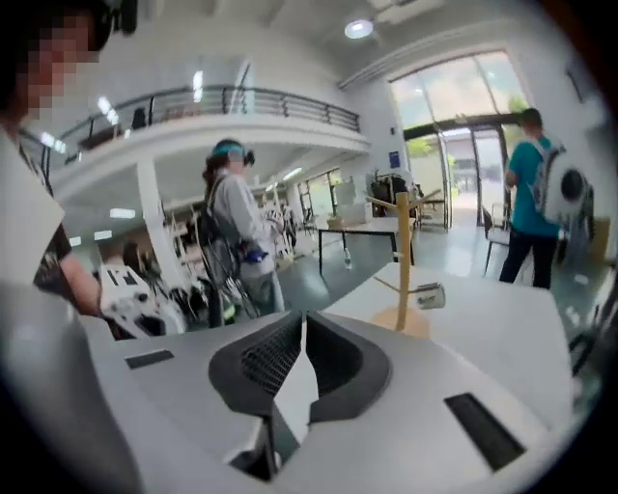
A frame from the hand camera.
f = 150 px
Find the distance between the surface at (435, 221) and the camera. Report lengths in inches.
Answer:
119.7 inches
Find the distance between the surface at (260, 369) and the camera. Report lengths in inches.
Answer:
2.5 inches
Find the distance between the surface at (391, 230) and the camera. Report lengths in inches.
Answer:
50.7 inches
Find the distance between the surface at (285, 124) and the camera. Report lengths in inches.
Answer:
97.1 inches
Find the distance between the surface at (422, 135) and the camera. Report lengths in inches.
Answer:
105.4 inches
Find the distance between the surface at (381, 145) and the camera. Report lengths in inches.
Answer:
136.9 inches
